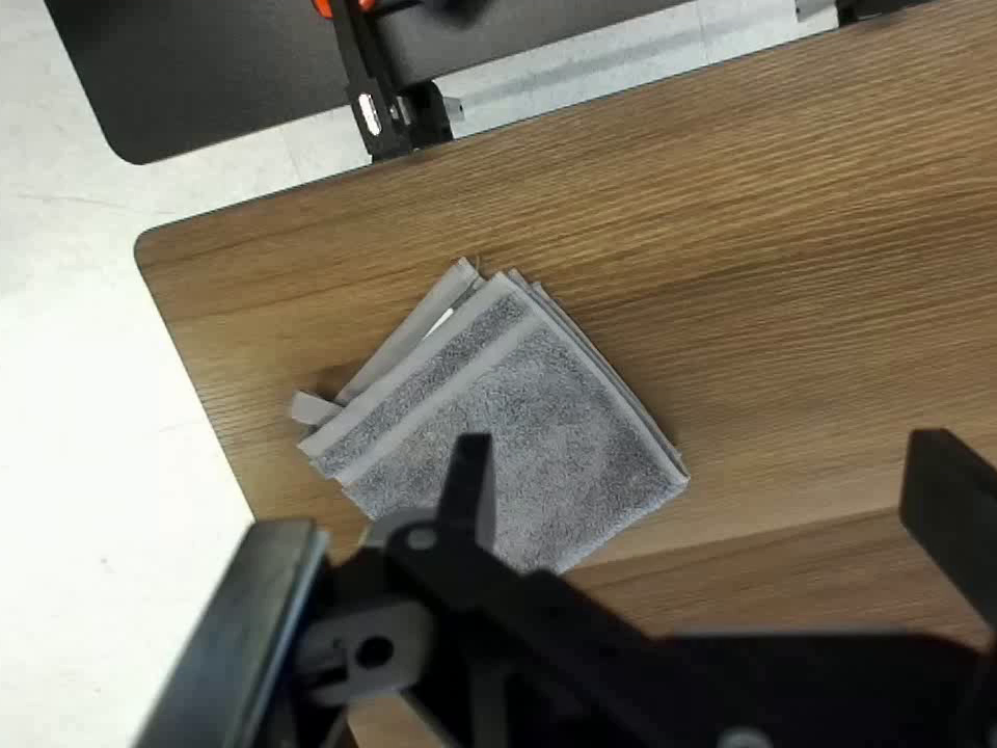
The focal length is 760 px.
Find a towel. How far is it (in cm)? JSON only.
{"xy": [507, 375], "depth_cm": 43.7}
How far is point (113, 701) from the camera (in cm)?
144.5
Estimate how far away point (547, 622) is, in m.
0.09
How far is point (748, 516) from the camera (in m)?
0.49
